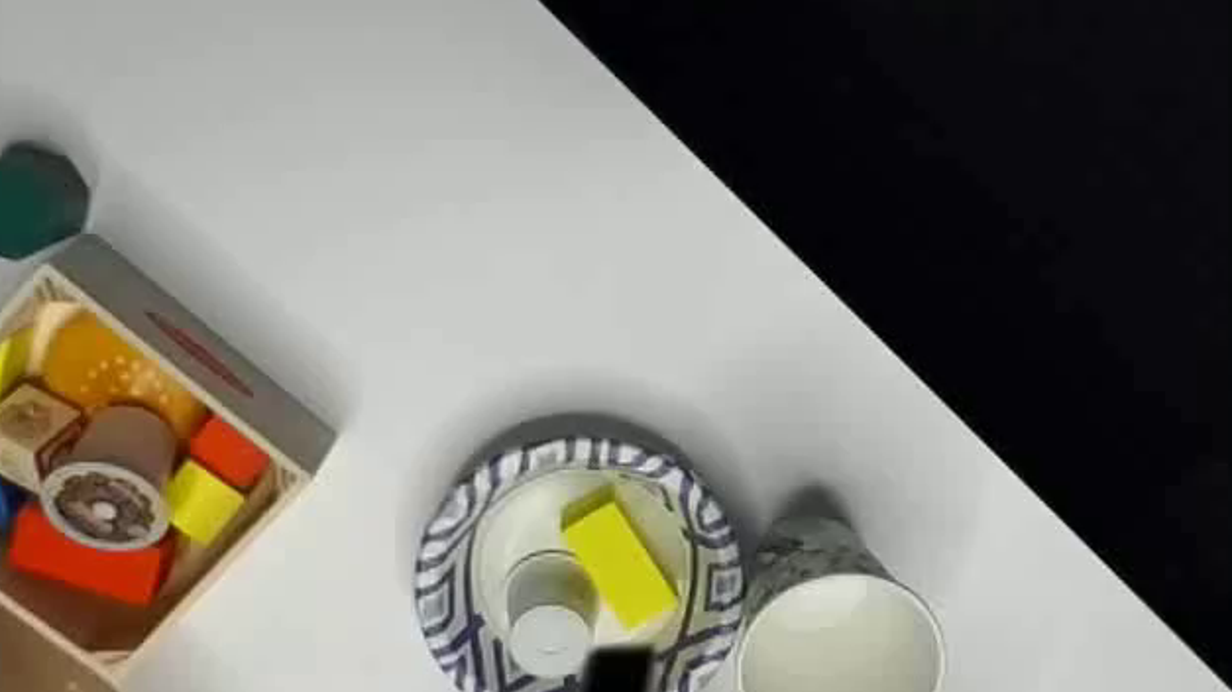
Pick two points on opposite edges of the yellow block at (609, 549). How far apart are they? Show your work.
Actual span ≈ 6.7 cm
Endpoints: (580, 502), (654, 620)
Apparent span = √((654 − 580)² + (620 − 502)²) = 139 px
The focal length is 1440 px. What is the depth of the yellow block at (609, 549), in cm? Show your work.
Depth = focal length × actual span / apparent span = 1440 × 6.7 / 139 = 69.4 cm
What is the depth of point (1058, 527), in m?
0.725
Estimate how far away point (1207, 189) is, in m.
1.428
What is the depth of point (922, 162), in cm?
139.9
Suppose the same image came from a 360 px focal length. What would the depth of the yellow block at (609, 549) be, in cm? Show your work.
Depth = focal length × actual span / apparent span = 360 × 6.7 / 139 = 17.4 cm
